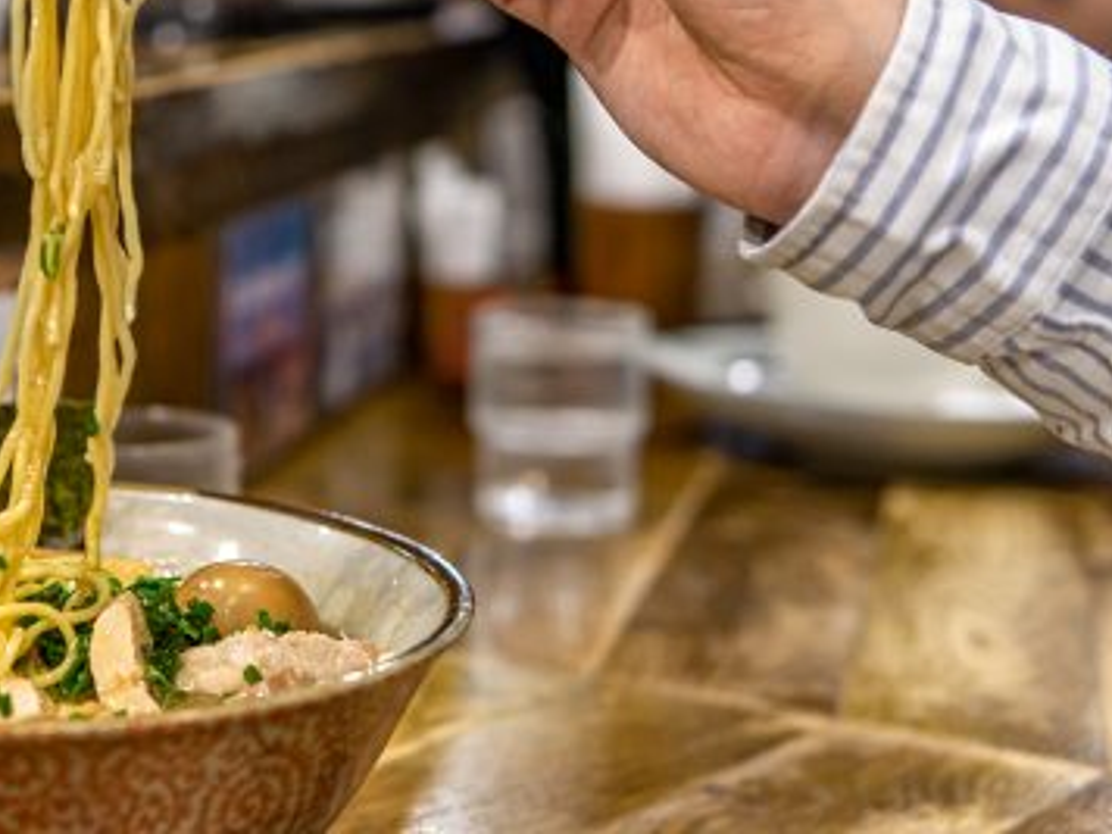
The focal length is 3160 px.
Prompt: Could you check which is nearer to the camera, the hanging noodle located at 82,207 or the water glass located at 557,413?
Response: The hanging noodle

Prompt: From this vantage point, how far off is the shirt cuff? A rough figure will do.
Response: ~731 mm

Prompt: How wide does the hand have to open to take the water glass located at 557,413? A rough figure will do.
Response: ~68 mm

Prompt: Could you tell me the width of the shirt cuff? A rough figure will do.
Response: ~80 mm

